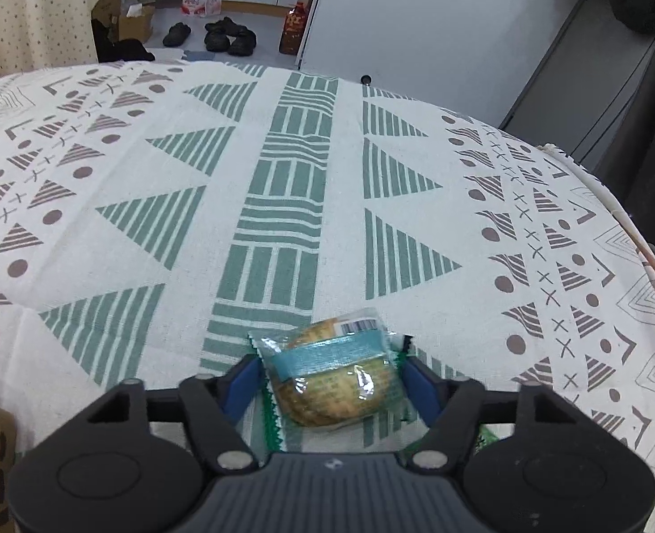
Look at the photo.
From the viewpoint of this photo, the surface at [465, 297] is two hundred one millimetres away.
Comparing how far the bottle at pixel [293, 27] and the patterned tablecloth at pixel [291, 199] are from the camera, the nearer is the patterned tablecloth.
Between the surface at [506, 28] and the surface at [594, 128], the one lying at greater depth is the surface at [506, 28].
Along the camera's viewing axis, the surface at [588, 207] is three hundred fifteen millimetres out.
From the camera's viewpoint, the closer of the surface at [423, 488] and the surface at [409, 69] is the surface at [423, 488].
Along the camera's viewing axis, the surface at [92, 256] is one hundred fifty-eight millimetres out.
